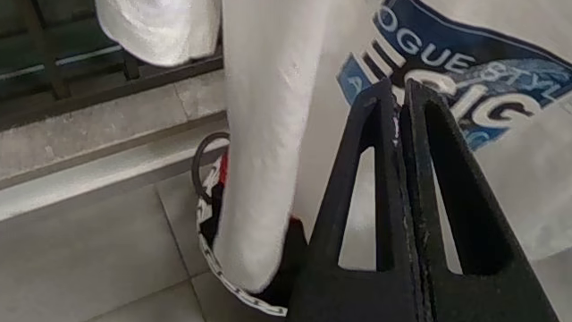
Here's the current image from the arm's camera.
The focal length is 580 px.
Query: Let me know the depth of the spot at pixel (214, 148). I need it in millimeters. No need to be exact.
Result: Approximately 1084 mm
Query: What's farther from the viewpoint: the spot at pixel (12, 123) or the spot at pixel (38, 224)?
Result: The spot at pixel (38, 224)
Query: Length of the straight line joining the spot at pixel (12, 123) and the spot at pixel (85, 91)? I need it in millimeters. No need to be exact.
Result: Approximately 119 mm
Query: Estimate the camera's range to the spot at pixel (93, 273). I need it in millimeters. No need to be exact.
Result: Approximately 1126 mm
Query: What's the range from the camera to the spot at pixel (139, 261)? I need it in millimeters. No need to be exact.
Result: Approximately 1144 mm
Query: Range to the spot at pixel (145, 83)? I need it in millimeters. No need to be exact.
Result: Approximately 1032 mm
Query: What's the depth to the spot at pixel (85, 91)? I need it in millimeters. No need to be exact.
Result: Approximately 994 mm
